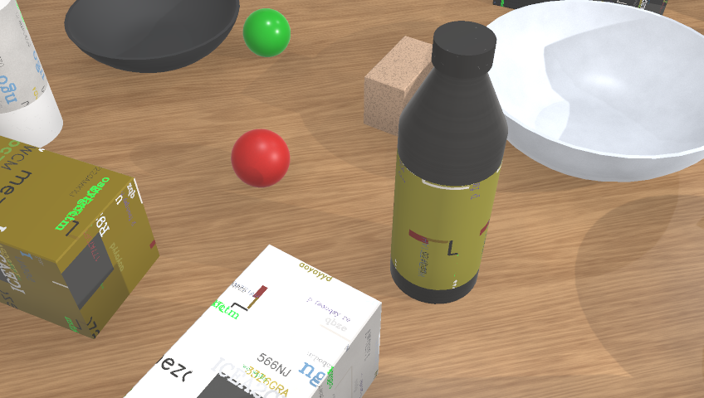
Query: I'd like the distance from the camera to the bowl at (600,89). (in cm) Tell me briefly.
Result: Its depth is about 57.5 centimeters.
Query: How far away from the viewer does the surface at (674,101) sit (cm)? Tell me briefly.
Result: Depth: 54.2 centimeters.
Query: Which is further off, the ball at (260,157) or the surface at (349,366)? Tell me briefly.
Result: The ball at (260,157) lies farther out.
